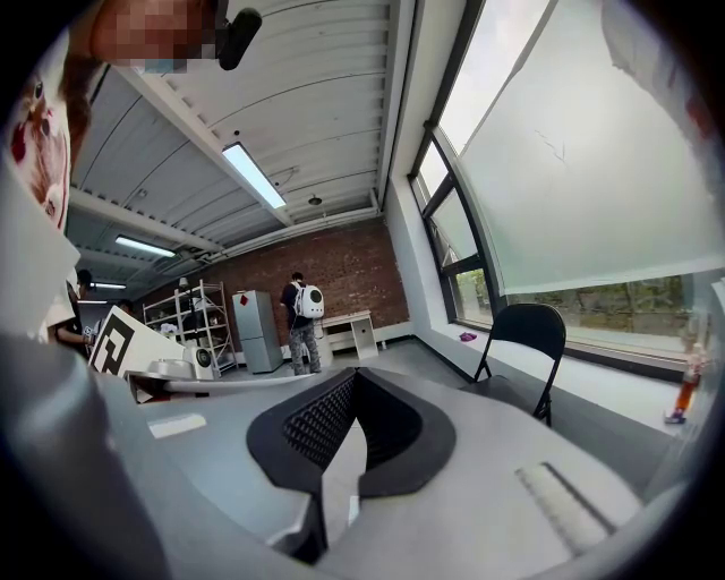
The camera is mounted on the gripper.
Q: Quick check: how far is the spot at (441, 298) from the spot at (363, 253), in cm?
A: approx 172.3 centimeters
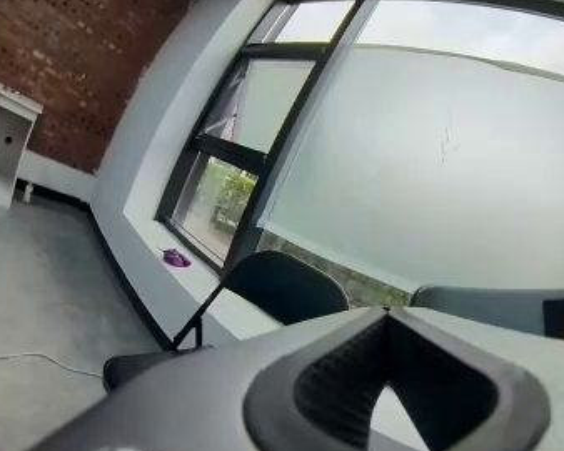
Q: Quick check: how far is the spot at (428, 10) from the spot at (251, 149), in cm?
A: approx 138.8 centimeters
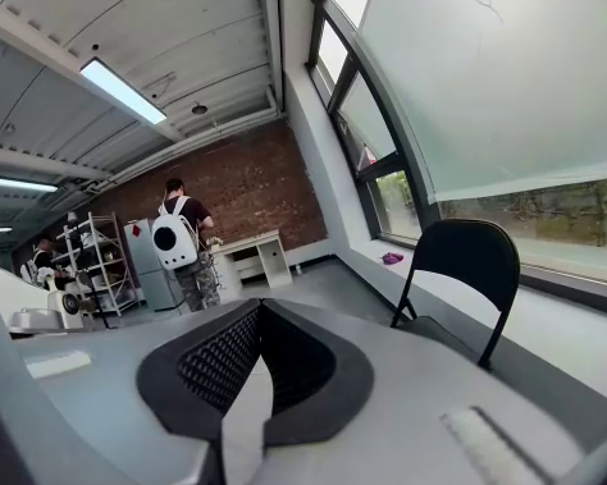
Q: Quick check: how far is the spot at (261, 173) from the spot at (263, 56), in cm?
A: approx 169.1 centimeters
